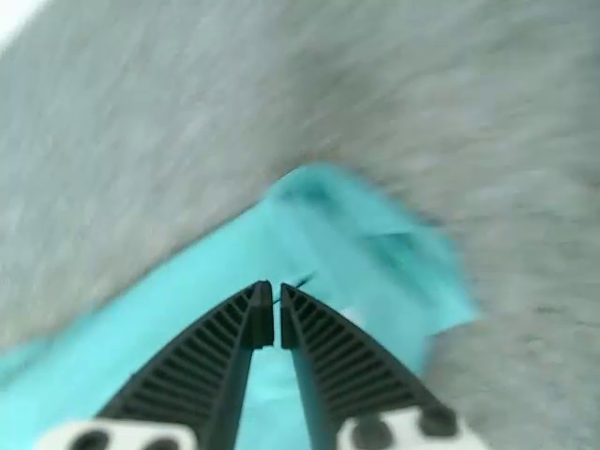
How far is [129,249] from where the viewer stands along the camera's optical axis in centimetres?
30.5

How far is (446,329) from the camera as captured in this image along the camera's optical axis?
271 millimetres

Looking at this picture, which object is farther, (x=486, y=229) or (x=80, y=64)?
(x=80, y=64)

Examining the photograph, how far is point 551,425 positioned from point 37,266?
363 mm

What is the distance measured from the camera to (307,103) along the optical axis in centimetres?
29.9

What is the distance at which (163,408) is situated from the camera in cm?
8.1

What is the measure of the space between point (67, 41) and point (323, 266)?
266 millimetres

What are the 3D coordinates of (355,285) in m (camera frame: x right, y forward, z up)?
(0.038, 0.281, -0.039)

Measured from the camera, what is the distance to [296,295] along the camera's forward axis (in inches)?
5.01

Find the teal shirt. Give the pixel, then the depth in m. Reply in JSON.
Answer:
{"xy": [376, 254], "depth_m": 0.280}

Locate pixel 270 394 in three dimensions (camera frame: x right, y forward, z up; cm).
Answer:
(-1.9, 28.2, -11.2)

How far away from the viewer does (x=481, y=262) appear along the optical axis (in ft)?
0.89

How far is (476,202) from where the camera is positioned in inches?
10.85

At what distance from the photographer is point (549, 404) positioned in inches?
10.20

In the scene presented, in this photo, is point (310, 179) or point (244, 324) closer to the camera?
point (244, 324)

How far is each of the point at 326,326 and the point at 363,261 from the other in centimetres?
17.3

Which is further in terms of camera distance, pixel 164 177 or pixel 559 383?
pixel 164 177

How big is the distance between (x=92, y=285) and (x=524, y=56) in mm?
336
